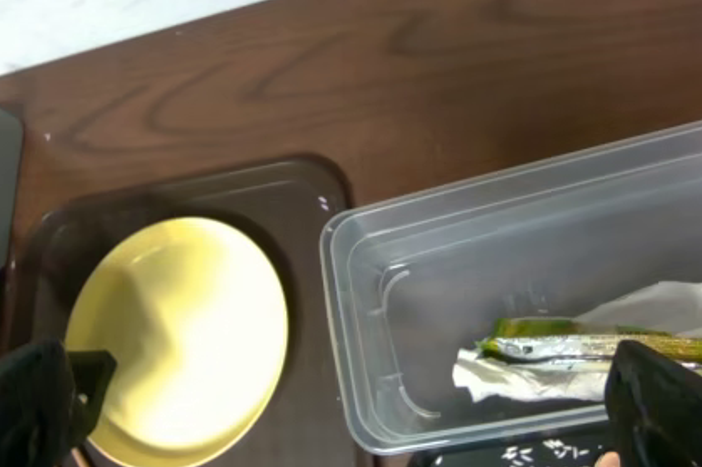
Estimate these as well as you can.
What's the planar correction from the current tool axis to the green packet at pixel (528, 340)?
right: 11.8 cm / down: 14.9 cm
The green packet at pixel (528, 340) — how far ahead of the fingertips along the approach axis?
about 19.0 cm
